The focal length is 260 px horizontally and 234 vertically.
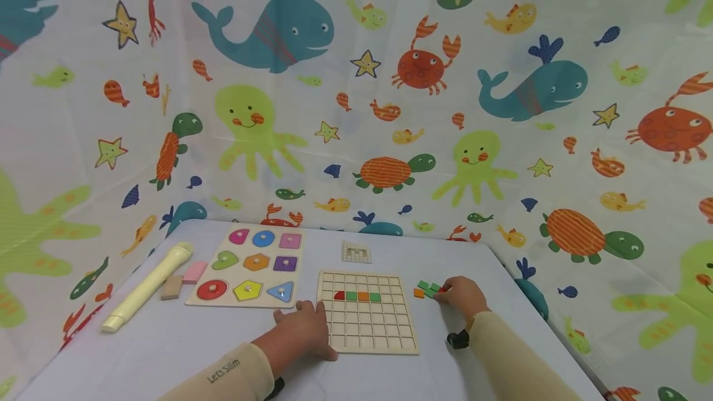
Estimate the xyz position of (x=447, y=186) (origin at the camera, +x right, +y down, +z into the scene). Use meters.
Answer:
(0.259, -0.052, 0.794)

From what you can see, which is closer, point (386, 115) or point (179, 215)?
point (386, 115)

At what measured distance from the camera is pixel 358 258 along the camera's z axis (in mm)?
766

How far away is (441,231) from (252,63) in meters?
0.755

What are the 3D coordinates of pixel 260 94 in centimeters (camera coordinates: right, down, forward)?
(-24.1, -27.8, 61.4)

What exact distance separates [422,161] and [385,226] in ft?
0.897

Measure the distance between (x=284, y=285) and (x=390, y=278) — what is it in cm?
27.4

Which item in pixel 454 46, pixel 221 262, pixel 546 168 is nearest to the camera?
pixel 454 46

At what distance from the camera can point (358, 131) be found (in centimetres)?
66.5

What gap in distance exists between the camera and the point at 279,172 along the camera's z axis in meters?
0.733

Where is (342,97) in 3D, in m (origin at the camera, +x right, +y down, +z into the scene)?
(-0.049, -0.273, 0.617)

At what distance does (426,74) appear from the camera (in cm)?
60.2

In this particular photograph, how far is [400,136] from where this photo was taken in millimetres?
689

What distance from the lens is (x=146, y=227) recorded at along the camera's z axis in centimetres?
57.7

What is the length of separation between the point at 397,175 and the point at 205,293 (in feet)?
1.880

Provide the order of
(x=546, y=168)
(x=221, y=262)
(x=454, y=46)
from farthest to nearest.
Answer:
(x=546, y=168)
(x=221, y=262)
(x=454, y=46)

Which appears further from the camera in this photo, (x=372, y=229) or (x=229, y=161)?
(x=372, y=229)

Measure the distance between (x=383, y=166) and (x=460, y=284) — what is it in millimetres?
392

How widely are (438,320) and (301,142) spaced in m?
0.593

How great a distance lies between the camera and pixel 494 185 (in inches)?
31.58

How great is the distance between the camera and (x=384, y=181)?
30.15 inches

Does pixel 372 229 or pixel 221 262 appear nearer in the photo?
pixel 221 262

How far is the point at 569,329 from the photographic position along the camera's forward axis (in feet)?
2.048
